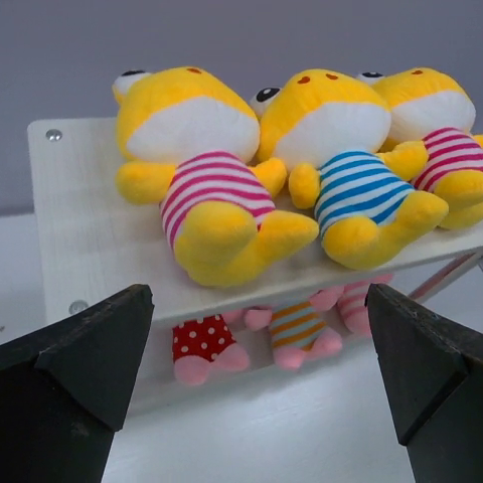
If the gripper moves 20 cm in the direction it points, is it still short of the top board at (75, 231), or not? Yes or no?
no
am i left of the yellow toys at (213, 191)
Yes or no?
no
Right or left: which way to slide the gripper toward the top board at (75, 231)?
left
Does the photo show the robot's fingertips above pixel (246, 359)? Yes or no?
yes
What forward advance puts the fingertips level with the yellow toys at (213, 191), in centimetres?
10.5 cm
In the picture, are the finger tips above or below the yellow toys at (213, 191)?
below
